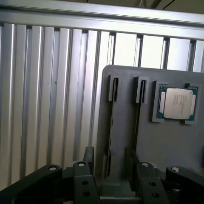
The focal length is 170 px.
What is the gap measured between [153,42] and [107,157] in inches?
7.05

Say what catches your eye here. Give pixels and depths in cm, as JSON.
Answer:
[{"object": "flat grey plastic holder plate", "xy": [163, 144], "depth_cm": 25.0}, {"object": "square silver processor chip", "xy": [177, 103], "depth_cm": 23.3}]

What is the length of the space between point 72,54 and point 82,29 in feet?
0.127

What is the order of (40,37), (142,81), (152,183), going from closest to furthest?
1. (152,183)
2. (142,81)
3. (40,37)

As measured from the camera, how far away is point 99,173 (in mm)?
250

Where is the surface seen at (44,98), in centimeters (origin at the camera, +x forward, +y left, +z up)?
(24.3, 8.5, 0.6)

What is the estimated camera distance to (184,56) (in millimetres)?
249

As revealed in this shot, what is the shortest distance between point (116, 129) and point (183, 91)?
0.106 meters

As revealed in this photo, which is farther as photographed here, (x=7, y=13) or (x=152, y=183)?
(x=7, y=13)

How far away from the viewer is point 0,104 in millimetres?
242

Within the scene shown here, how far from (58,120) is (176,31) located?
21.7 centimetres

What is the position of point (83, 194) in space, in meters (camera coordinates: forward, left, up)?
(0.074, 0.009, -0.042)

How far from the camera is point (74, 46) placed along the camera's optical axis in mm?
240

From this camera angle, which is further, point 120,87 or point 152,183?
point 120,87

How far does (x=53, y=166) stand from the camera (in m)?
0.101

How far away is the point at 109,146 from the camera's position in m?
0.236

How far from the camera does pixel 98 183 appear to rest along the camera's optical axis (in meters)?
0.251

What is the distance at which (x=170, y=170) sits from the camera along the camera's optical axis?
3.96 inches
